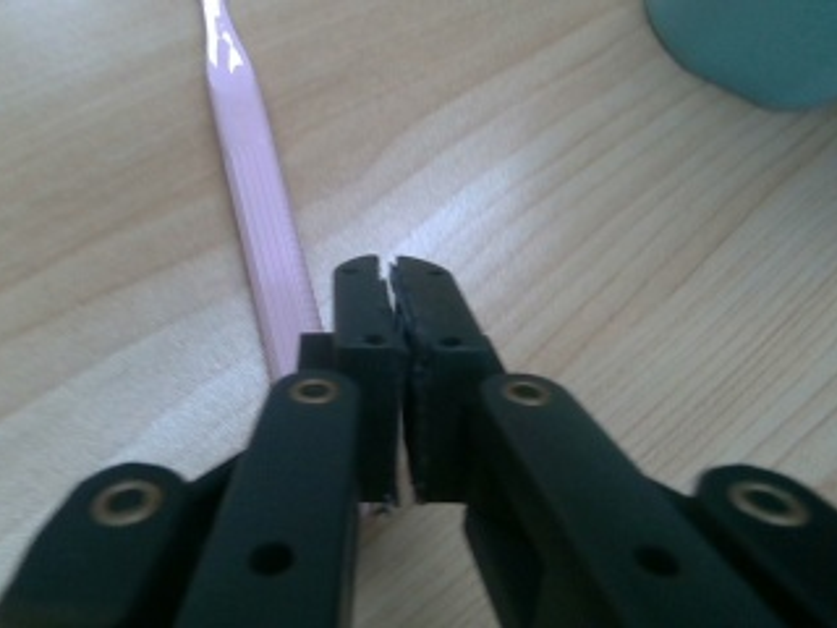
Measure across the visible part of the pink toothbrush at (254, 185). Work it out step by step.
Actual span: about 1.2 cm
Endpoints: (231, 191), (282, 180)
Span in the image = sqrt((282 - 231)^2 + (191 - 180)^2) = 52 px
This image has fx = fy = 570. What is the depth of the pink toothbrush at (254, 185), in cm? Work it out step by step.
Distance = focal length * actual span / span in the image = 570 * 1.2 / 52 = 13.2 cm
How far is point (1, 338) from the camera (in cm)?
11.3
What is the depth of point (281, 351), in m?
0.118
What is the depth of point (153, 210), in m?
0.129
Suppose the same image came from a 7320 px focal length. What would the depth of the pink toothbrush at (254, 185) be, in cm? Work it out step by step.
Distance = focal length * actual span / span in the image = 7320 * 1.2 / 52 = 168.9 cm
